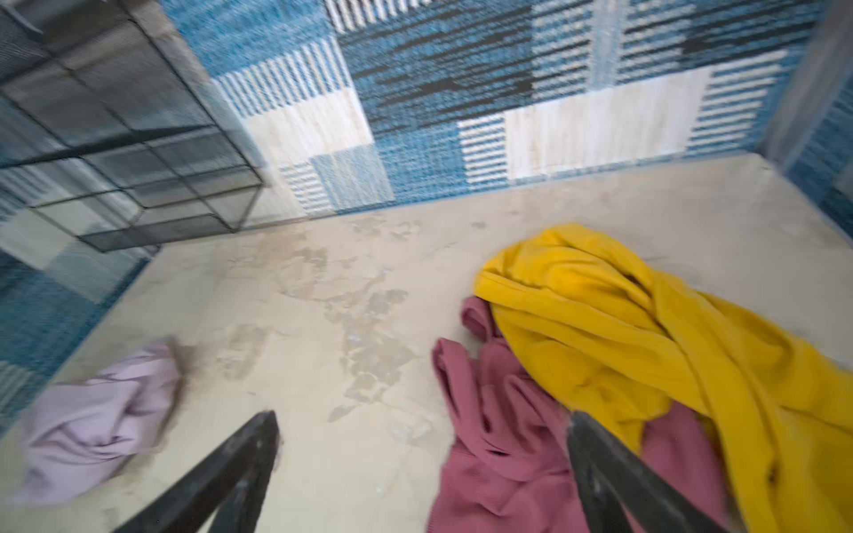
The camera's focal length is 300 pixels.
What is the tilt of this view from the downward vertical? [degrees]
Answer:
43°
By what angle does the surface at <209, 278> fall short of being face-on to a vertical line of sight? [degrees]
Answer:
0°
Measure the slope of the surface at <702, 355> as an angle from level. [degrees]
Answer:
11°
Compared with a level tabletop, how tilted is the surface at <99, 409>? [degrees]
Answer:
21°
